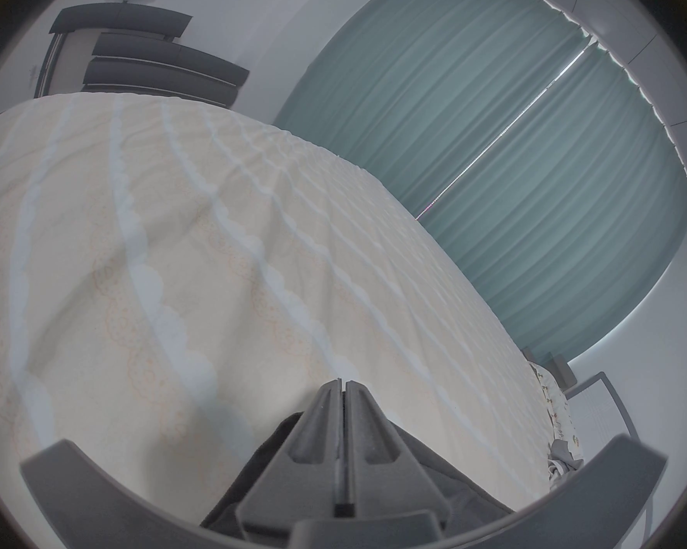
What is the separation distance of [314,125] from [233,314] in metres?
1.93

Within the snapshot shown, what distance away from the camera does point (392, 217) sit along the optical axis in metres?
0.59

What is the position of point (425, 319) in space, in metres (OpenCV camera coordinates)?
(0.112, 0.061, 0.260)

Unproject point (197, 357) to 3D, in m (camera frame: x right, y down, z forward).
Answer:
(-0.066, 0.037, 0.075)

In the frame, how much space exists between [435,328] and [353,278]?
0.493 ft

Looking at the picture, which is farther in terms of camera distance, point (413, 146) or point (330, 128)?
point (330, 128)

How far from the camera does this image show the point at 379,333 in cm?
17.3

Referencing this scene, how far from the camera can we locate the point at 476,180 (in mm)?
1091

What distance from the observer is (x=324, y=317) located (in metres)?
0.14

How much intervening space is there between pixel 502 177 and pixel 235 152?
1.47m

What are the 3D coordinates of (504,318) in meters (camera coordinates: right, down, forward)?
(1.174, 0.312, 1.200)

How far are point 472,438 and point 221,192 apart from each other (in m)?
0.35

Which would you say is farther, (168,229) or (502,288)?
(502,288)

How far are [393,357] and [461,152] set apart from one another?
1.46 meters

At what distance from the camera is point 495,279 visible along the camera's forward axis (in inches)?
46.49

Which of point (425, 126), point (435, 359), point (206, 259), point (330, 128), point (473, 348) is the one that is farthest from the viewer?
point (330, 128)

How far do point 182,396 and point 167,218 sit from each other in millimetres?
111

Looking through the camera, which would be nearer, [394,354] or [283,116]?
[394,354]

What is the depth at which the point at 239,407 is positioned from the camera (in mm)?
72

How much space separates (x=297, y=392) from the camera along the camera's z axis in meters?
0.09

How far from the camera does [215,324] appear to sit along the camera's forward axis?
9.0 centimetres

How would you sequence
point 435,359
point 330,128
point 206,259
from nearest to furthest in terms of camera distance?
point 206,259 < point 435,359 < point 330,128

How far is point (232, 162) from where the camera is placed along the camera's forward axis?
0.669 ft
